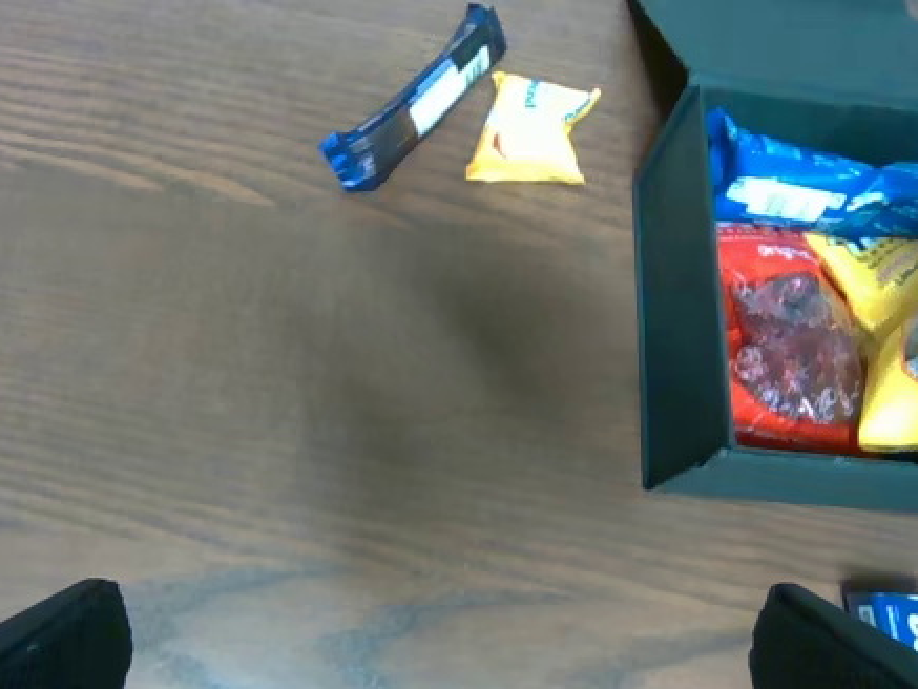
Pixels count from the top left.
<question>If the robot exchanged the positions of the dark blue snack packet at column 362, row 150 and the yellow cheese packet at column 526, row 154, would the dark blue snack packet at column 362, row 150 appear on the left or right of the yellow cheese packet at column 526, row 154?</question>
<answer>Right</answer>
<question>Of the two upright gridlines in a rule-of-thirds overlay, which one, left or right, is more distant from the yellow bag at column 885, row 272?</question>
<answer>Left</answer>
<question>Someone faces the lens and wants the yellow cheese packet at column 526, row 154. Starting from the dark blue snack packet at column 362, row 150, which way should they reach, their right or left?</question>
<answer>Left</answer>
